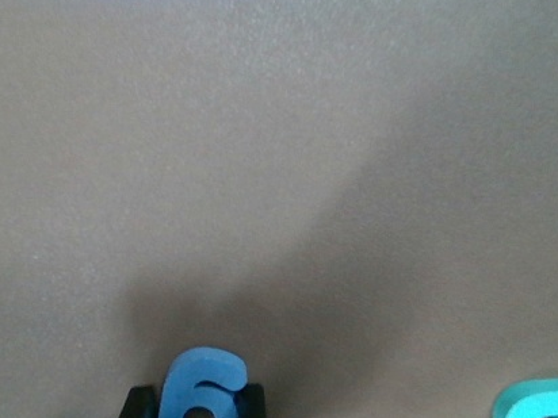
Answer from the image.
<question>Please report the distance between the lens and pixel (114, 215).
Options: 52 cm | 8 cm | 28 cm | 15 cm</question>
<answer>15 cm</answer>
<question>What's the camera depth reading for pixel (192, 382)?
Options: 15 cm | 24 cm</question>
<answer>15 cm</answer>
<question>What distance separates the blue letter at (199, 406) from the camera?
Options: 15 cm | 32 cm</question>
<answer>15 cm</answer>
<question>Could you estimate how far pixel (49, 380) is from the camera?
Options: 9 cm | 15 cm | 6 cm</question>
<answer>15 cm</answer>
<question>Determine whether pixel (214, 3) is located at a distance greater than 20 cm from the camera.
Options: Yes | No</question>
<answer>No</answer>
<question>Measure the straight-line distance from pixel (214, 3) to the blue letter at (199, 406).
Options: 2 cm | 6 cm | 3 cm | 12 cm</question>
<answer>12 cm</answer>
